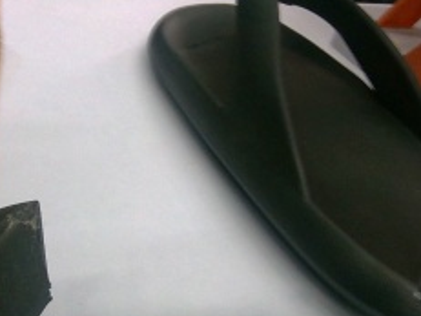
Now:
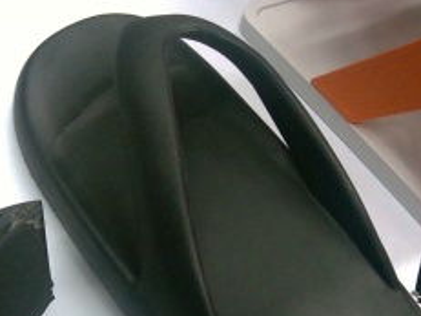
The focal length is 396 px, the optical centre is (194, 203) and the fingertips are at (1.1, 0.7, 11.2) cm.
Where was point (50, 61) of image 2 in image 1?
[185, 16]
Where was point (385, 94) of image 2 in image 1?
out of view
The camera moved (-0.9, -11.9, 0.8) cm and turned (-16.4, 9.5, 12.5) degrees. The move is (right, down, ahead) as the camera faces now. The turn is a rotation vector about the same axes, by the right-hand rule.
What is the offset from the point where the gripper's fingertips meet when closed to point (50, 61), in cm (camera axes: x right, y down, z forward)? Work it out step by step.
Match in image 1: (185, 16)
Lens distortion: small
Corrected for the turn = (185, 16) rotated by (16.4, -9.5, -12.5) degrees = (44, -141)
Shift in y = -141 - 61 = -202 px
Pixels from centre = -141 - 203 = -344 px
Depth = (focal length * move down - pixels from centre * move ahead) / shift = (396 * (-11.9) - (-344) * 0.8) / (-202) = (-4712.4 - (-275.2)) / (-202) = -4437.2 / (-202) = 22.0 cm
Right of the camera = (x - centre x) * depth / focal length = (50 - 194) * 22.0 / 396 = -8.0 cm
Down from the camera = (y - centre y) * depth / focal length = (61 - 203) * 22.0 / 396 = -7.9 cm
From the fingertips = (right, down, depth) - fingertips = (-8.0, -7.9, 22.0) - (1.1, 0.7, 11.2) = (-9.1, -8.6, 10.8) cm
Would closing now pinch that exact spot? no
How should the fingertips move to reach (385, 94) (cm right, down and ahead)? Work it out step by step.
Match in image 1: out of view, so can't triangulate
Estimated depth ~ 19.7 cm
Right of the camera = (x - centre x) * depth / focal length = (385 - 194) * 19.7 / 396 = 9.5 cm
Down from the camera = (y - centre y) * depth / focal length = (94 - 203) * 19.7 / 396 = -5.4 cm
From the fingertips = (right, down, depth) - fingertips = (9.5, -5.4, 19.7) - (1.1, 0.7, 11.2) = (8.4, -6.1, 8.5) cm
Would closing now pinch that exact spot? no
